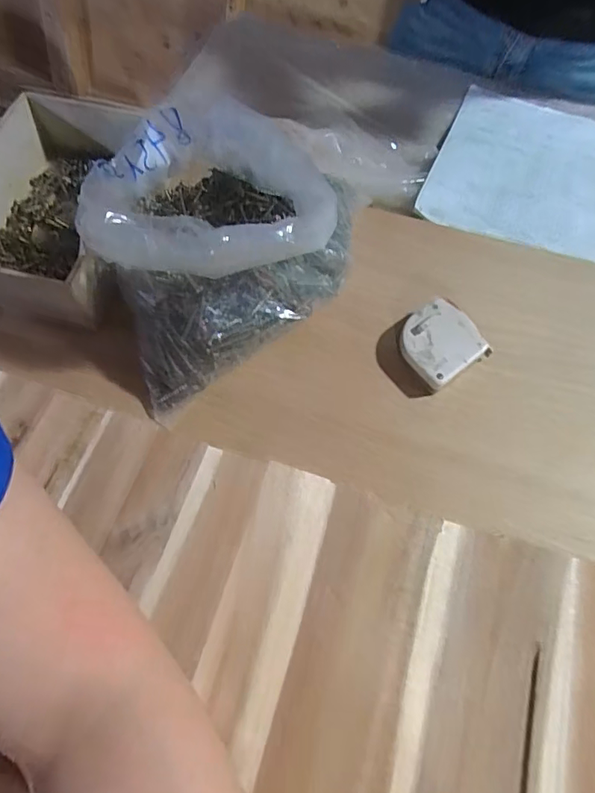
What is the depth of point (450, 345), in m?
0.41
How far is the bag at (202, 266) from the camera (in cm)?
41.1
